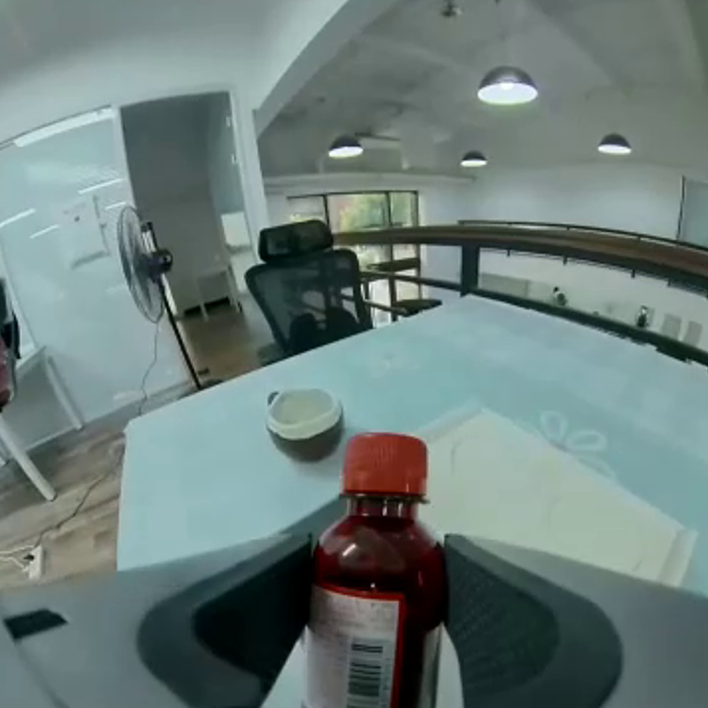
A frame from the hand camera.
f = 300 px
the white cup broader than 0.18 m
Options: Yes | No
Answer: No
Let me know the depth of the white cup.
Options: 0.04 m | 0.08 m | 0.18 m | 0.38 m
Answer: 0.38 m
distance from the small dark-red bottle at (x=373, y=637) to the white cup at (x=304, y=421)?
Options: 0.64 m | 0.32 m
Answer: 0.32 m
